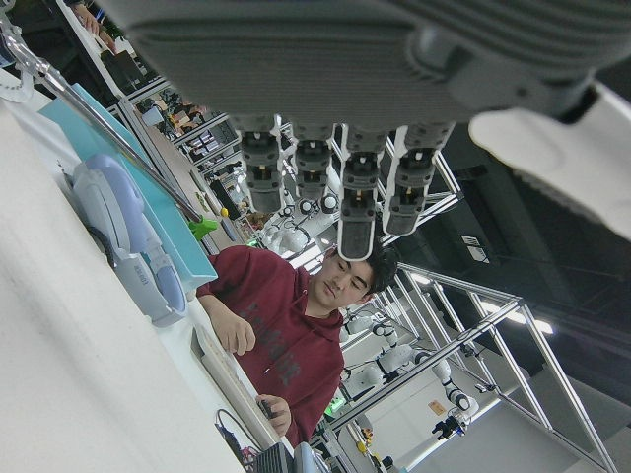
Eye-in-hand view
Looking at this photo, is the spot at pixel (313,452) farther from the camera than the spot at pixel (426,23)?

Yes

Looking at this photo, is the spot at pixel (344,296) farther from the camera than the spot at pixel (94,400)?

Yes

Looking at this photo, is the spot at pixel (150,177) farther from the camera than the spot at pixel (163,352)?

Yes

Based on this photo, what's the distance between the spot at pixel (313,452) and the spot at pixel (163,352) in centimeters? Answer in a sentence.

The real-world distance between the spot at pixel (313,452) and the spot at pixel (163,352) is approximately 44.7 cm.

Along the viewing direction, how far away is the spot at pixel (315,98) in centimeters? Answer in a sentence.

The range from the camera to the spot at pixel (315,98) is 9.7 cm.

Taking depth into account, what's the distance between the spot at pixel (344,296) and the spot at pixel (426,23) in centimeters? Answer in a sentence.

The spot at pixel (426,23) lies at a distance from the spot at pixel (344,296) of about 121.3 cm.

